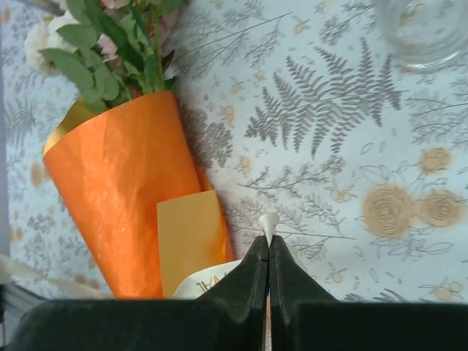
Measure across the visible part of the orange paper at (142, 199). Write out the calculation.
True size: about 12.4 cm
Endpoints: (79, 229), (197, 174)
Size in pixels = sqrt((197 - 79)^2 + (229 - 174)^2) = 130 px
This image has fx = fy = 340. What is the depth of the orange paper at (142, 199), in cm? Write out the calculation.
Depth = focal length * true size / size in pixels = 340 * 12.4 / 130 = 32.4 cm
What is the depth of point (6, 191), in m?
0.667
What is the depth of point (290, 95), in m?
0.323
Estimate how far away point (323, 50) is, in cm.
30.3
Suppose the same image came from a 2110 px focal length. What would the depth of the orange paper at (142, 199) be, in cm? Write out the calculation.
Depth = focal length * true size / size in pixels = 2110 * 12.4 / 130 = 201.3 cm
